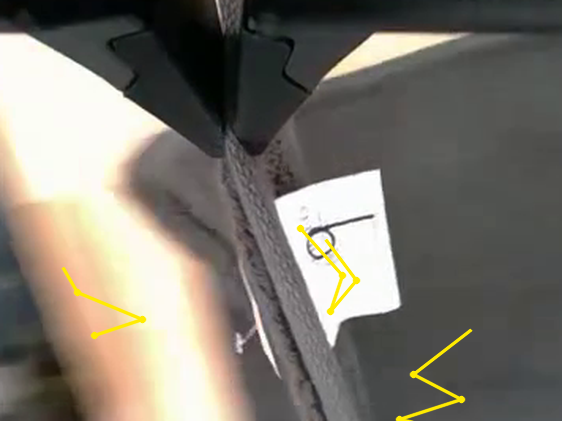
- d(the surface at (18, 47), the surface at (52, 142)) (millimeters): 58
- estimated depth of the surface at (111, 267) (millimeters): 315
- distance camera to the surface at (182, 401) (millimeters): 324
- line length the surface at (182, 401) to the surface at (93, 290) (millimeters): 90
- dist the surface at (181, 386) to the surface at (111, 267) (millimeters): 88
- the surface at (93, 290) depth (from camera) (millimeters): 320
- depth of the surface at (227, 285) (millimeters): 304
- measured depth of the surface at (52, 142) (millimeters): 306
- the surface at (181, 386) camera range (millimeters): 323
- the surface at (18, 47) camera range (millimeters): 299
